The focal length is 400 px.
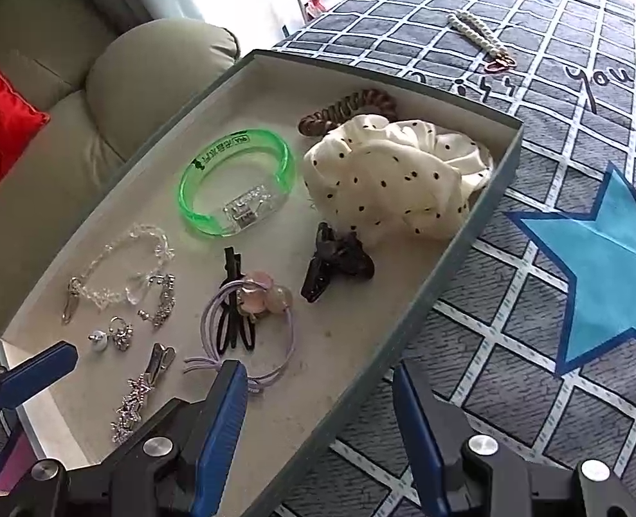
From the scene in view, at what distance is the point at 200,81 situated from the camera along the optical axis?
488mm

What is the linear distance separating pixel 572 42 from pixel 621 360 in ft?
0.900

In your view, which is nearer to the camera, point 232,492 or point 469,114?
point 232,492

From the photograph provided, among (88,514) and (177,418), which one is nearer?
(88,514)

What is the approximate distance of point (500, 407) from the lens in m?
0.146

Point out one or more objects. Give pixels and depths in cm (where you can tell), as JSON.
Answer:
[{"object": "star clip", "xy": [136, 399], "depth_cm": 18.6}, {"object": "pearl chain", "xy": [477, 36]}]

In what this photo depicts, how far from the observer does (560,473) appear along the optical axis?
64mm

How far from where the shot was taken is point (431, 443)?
7.5cm

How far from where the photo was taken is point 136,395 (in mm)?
187

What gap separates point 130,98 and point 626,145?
59.0 centimetres

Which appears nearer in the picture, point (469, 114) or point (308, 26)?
point (469, 114)

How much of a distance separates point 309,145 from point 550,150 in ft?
0.494

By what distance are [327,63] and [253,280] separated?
152mm

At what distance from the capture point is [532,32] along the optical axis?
0.883 feet

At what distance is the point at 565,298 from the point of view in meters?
0.161

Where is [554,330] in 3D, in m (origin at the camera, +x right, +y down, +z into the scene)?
(0.109, 0.032, 0.156)

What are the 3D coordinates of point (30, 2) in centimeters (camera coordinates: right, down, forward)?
(-73.6, -66.9, 64.9)

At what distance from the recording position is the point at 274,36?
1.150 meters
